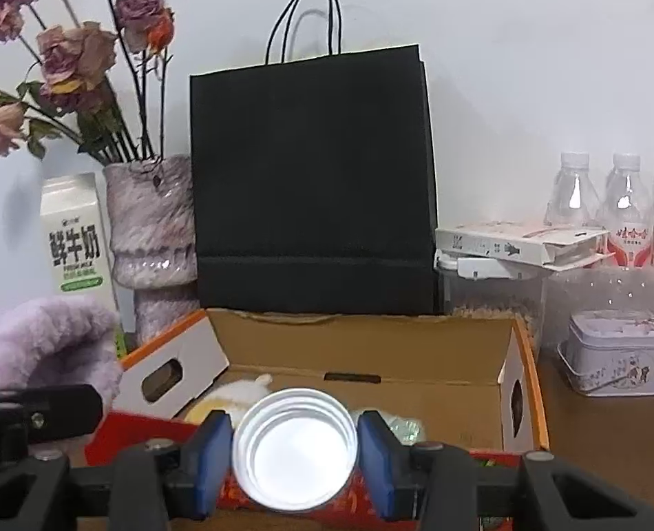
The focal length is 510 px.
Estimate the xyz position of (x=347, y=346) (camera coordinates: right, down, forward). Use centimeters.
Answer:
(2.1, 8.0, 50.5)

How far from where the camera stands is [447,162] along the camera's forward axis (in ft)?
1.84

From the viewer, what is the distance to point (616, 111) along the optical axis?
49.1cm

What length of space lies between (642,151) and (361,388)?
1.352 ft

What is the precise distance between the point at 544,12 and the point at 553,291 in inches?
12.26

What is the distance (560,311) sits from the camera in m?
0.51

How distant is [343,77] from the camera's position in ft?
1.51

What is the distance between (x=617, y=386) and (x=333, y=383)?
0.934ft

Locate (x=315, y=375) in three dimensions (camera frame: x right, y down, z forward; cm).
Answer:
(-1.1, 11.3, 52.2)

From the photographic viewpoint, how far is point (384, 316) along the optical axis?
0.49 m

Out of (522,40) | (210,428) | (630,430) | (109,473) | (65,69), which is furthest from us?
(522,40)

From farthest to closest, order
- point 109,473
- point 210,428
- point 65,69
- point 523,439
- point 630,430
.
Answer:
point 65,69, point 630,430, point 523,439, point 210,428, point 109,473

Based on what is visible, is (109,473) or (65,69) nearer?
(109,473)

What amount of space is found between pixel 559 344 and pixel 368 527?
32.2 centimetres

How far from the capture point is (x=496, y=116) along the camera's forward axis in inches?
21.03

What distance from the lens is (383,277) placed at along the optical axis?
1.603 feet

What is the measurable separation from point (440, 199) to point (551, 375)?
229mm

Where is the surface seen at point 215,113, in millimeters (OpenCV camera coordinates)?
(-114, -160, 510)

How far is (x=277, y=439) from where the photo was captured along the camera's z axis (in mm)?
141

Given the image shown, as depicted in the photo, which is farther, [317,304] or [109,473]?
[317,304]

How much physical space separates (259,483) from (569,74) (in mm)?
543

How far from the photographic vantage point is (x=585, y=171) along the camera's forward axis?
491mm

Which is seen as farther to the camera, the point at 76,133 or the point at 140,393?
the point at 76,133
